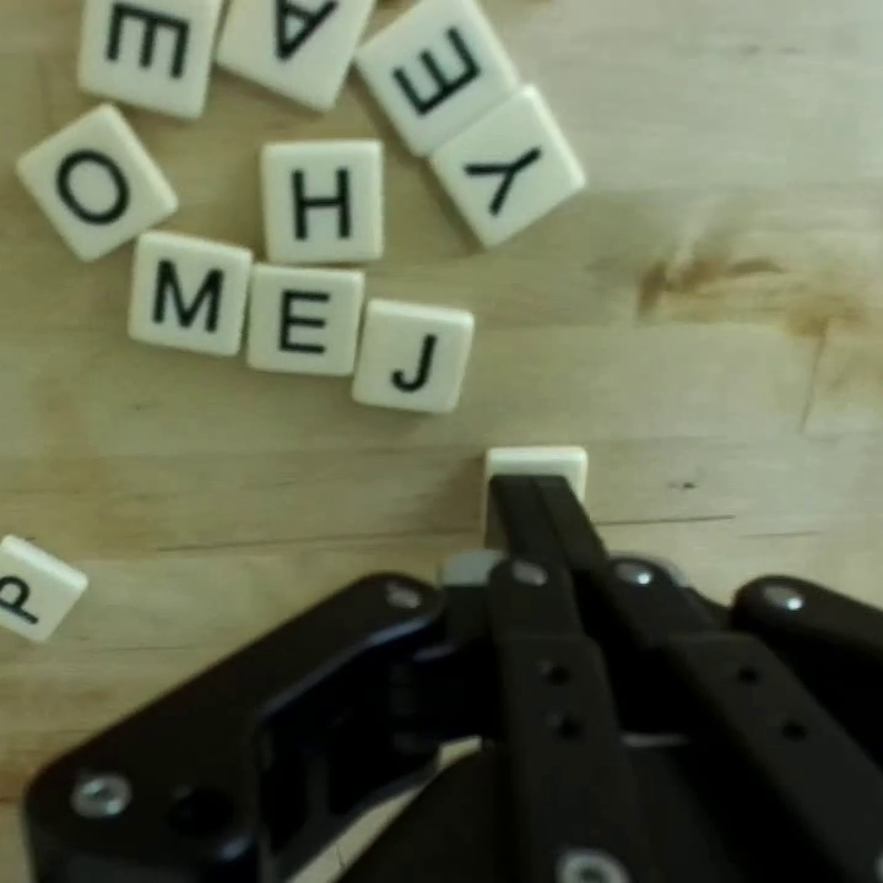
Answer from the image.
the tile at (90,173) est. width: 1.9 centimetres
the tile at (90,173) observed depth: 14.0 centimetres
